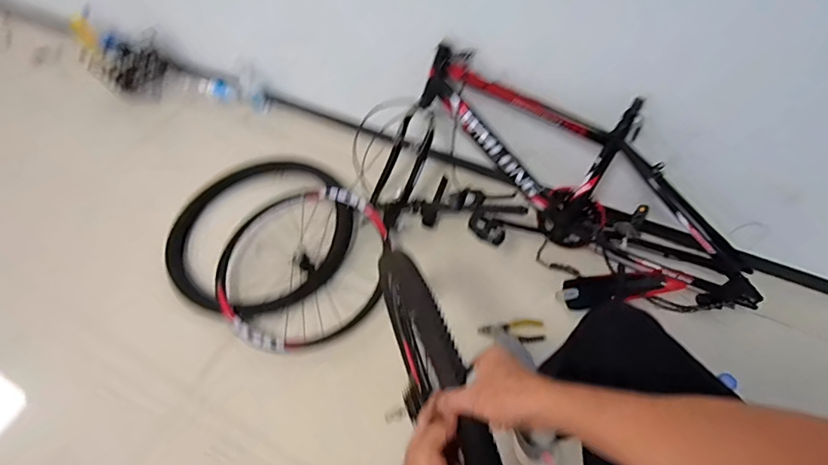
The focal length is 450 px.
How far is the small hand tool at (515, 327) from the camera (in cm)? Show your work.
Opposite edges: (478, 328), (543, 328)
Real span parallel to the image plane ≈ 16.1 cm
Span in pixels = 543 − 478 = 65 px
Depth = focal length × real span ÷ span in pixels = 450 × 16.1 ÷ 65 = 111.5 cm
